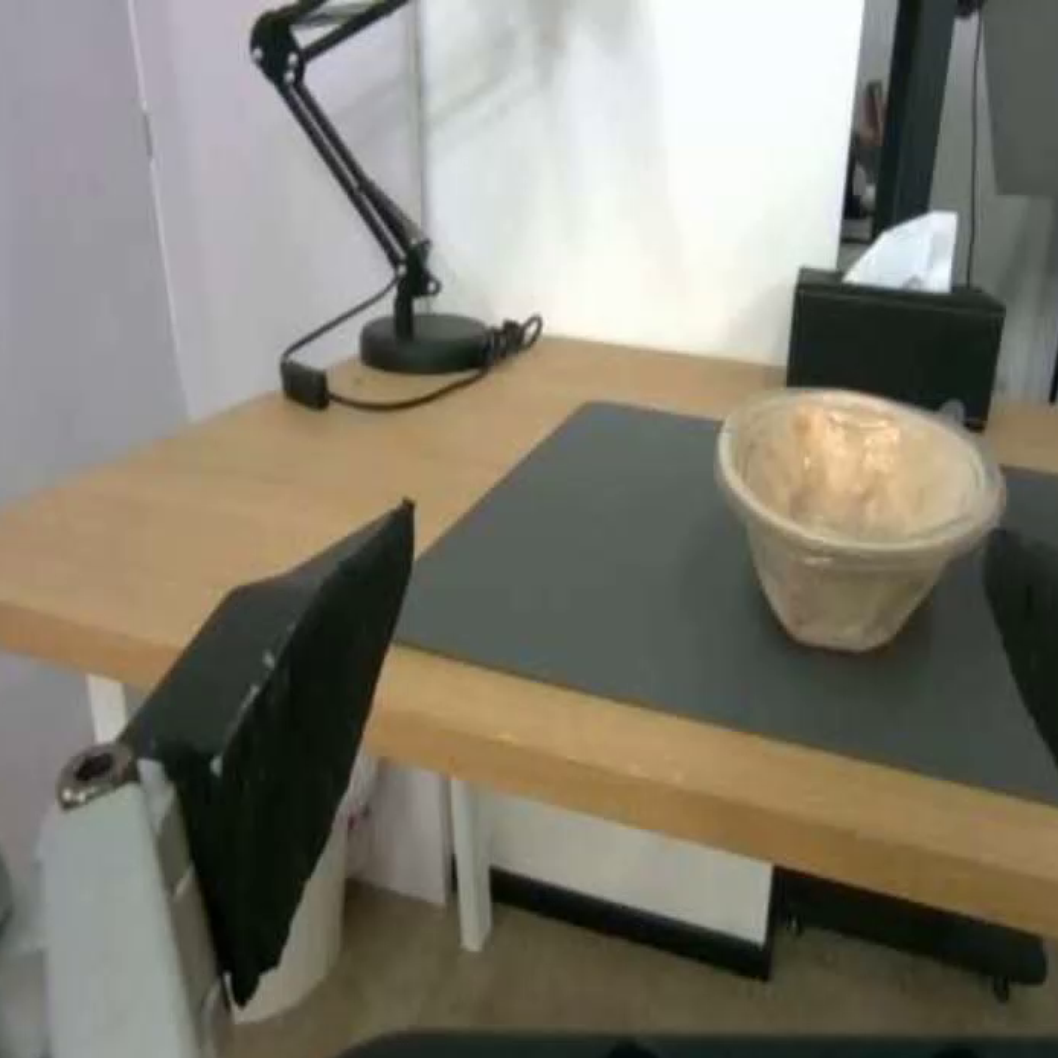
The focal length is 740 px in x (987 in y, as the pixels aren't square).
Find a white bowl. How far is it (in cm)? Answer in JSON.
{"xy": [856, 493], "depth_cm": 47.3}
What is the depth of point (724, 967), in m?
1.21
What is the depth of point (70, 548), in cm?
44.5
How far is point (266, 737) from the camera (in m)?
0.08
